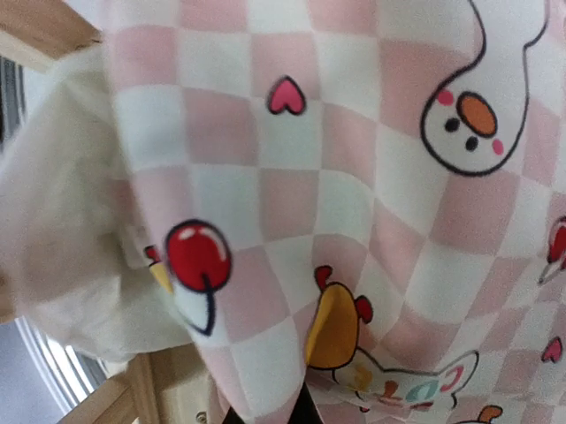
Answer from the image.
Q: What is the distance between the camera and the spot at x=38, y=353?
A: 274 millimeters
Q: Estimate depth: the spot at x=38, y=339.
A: 274 millimeters
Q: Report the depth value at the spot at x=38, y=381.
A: 276 millimeters
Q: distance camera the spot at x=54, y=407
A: 275 millimeters
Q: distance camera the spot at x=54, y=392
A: 273 millimeters
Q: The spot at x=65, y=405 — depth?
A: 271 millimeters
